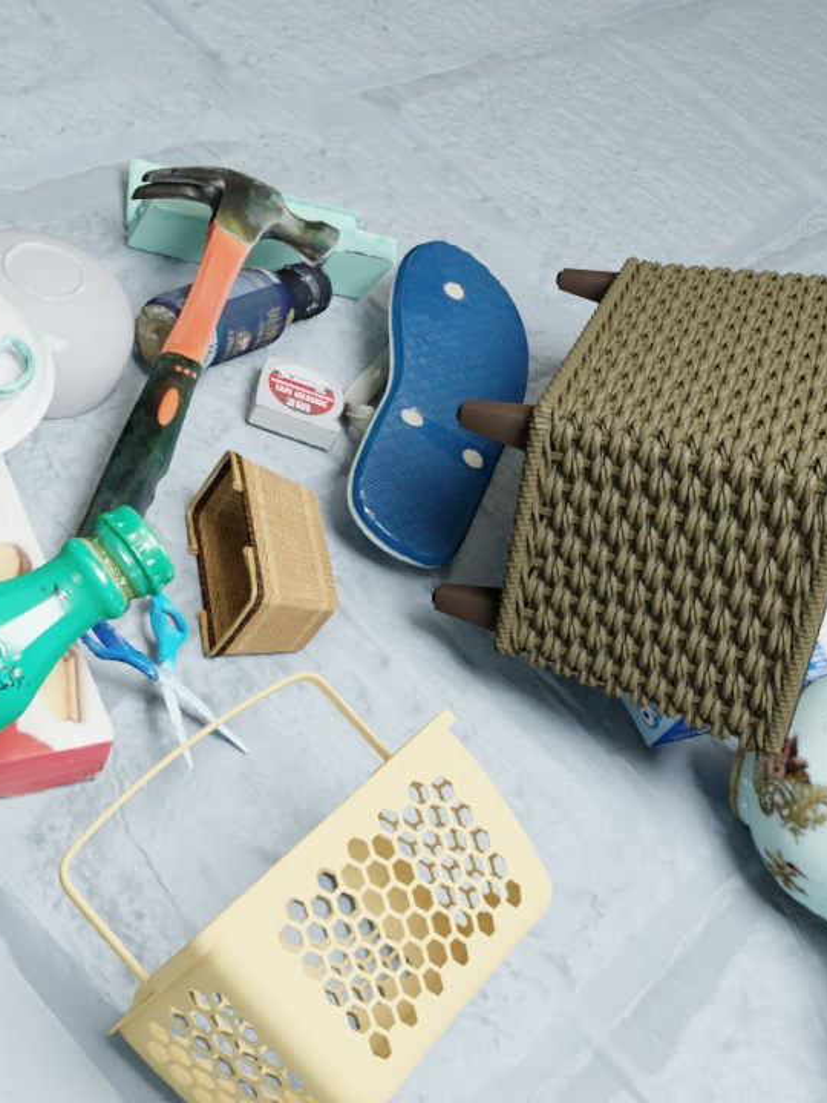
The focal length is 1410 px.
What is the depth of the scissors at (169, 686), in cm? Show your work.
Edge pixels: (83, 636), (246, 751)
Real size across the line of sight ≈ 10.5 cm
Size in the image = √((246 - 83)² + (751 - 636)²) = 199 px
Depth = focal length × real size / size in the image = 1410 × 10.5 / 199 = 74.4 cm
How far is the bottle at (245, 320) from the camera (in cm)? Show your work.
Edge pixels: (135, 344), (332, 288)
Real size across the line of sight ≈ 13.9 cm
Size in the image = √((332 - 135)² + (344 - 288)²) = 205 px
Depth = focal length × real size / size in the image = 1410 × 13.9 / 205 = 95.6 cm
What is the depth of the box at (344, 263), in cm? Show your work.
Edge pixels: (125, 197), (396, 264)
Real size across the line of sight ≈ 20.3 cm
Size in the image = √((396 - 125)² + (264 - 197)²) = 279 px
Depth = focal length × real size / size in the image = 1410 × 20.3 / 279 = 102.6 cm
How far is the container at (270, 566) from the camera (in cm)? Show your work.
Edge pixels: (235, 451), (235, 655)
Real size across the line of sight ≈ 11.8 cm
Size in the image = 655 - 451 = 204 px
Depth = focal length × real size / size in the image = 1410 × 11.8 / 204 = 81.6 cm
